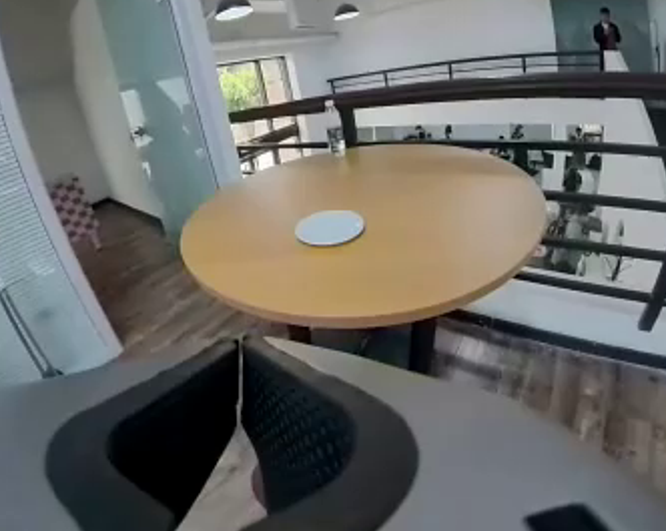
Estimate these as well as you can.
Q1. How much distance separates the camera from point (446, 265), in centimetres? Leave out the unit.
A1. 55.2

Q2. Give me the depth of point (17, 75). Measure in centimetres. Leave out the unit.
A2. 193.1

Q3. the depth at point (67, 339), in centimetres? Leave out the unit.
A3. 111.6

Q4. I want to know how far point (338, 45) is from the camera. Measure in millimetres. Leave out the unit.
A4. 6437

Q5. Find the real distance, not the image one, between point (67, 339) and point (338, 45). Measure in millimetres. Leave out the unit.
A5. 8125

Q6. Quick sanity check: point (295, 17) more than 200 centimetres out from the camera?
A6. yes

